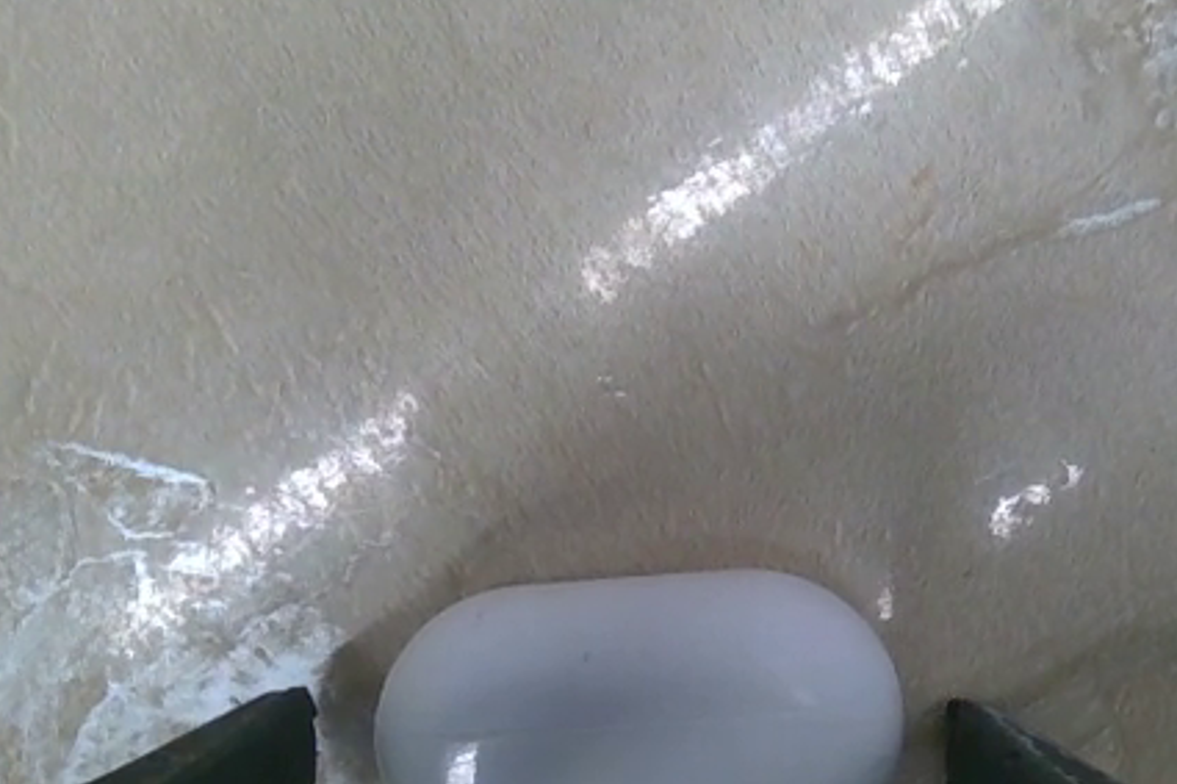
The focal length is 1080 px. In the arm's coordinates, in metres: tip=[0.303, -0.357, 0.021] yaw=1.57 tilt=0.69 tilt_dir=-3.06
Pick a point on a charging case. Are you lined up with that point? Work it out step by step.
Charging case: at (646, 724)
Where the gripper would land, going straight down: (625, 716)
Gap right in the image ≈ 0.004 m
Gap up in the image ≈ 0.005 m
Image right, in the arm's axes = (cos(yaw), sin(yaw)) = (cos(1.57), sin(1.57)) = (0.001, 1.000)
Image up, in the arm's axes = (-sin(yaw), cos(yaw)) = (-1.000, 0.001)
Move = gap right × image right + gap up × image up = 0.004 × (0.001, 1.000) + 0.005 × (-1.000, 0.001) = (-0.005, 0.004) m
Target = tip + move = (0.303, -0.357) + (-0.005, 0.004) = (0.298, -0.353) m
Length of the move = √((-0.005)² + 0.004²) = 0.006 m
Lined up (within 0.02 m)? 0.006 < 0.02, so yes
